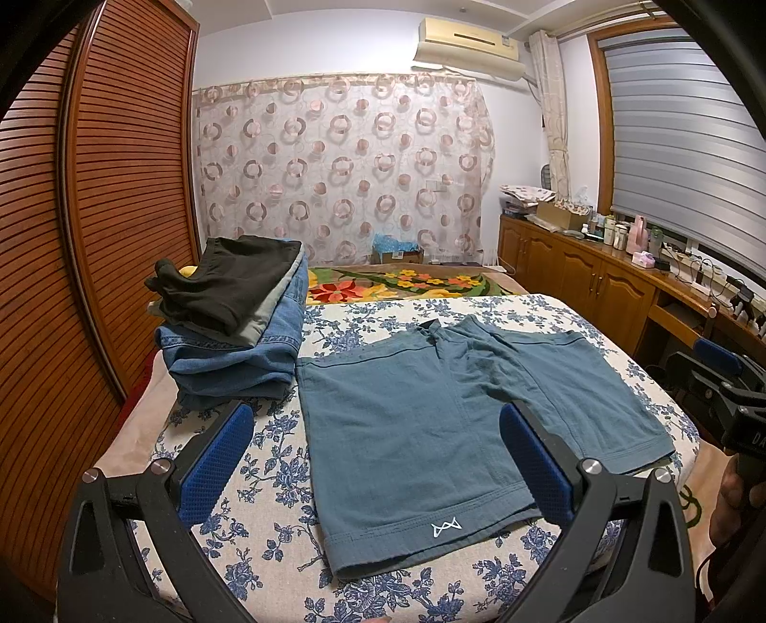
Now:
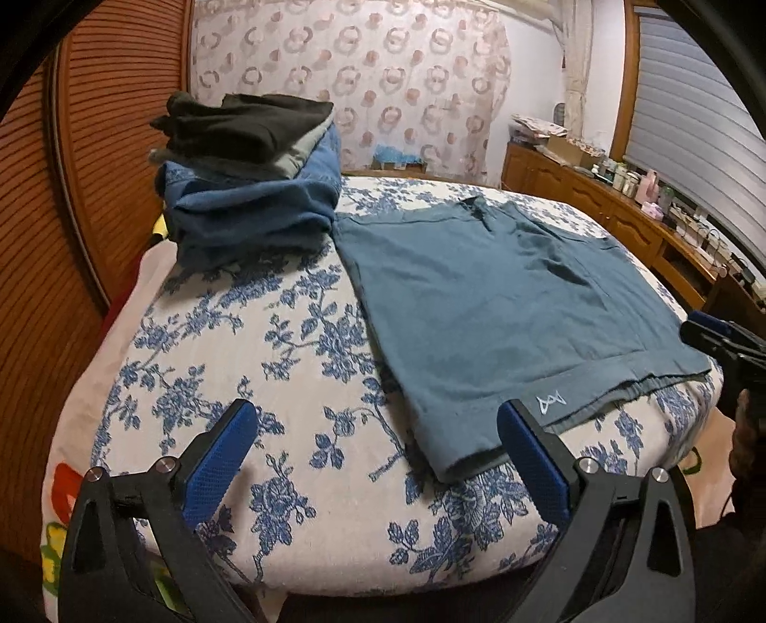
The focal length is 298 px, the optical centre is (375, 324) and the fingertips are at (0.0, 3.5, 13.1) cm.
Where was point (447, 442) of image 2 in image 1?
[340, 555]
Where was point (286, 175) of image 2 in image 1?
[250, 343]
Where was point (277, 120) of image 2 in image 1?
[238, 295]
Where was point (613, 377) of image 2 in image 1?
[522, 500]
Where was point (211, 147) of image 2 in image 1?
[191, 317]
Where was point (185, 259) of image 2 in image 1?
[183, 401]
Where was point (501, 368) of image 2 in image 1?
[409, 499]
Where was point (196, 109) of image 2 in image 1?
[177, 284]
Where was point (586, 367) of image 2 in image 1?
[496, 493]
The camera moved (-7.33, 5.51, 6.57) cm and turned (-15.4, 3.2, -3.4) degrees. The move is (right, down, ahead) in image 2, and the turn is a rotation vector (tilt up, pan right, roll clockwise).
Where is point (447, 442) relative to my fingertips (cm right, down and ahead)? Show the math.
Match in image 1: (340, 555)
Lens distortion: too large to triangulate
Estimated depth ≈ 12.5 cm
Right of the camera ≈ 3.3 cm
Down from the camera ≈ 5.4 cm
From the fingertips = (right, down, depth) - fingertips = (3.3, 5.4, 12.5) - (0.0, 3.5, 13.1) = (3.3, 1.9, -0.6) cm
Between the fingers? maybe
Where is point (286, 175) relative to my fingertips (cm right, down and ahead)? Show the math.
Match in image 1: (250, 343)
Lens distortion: too large to triangulate
Estimated depth ≈ 21.2 cm
Right of the camera ≈ -7.2 cm
Down from the camera ≈ -12.1 cm
From the fingertips = (right, down, depth) - fingertips = (-7.2, -12.1, 21.2) - (0.0, 3.5, 13.1) = (-7.2, -15.6, 8.1) cm
Between the fingers? no
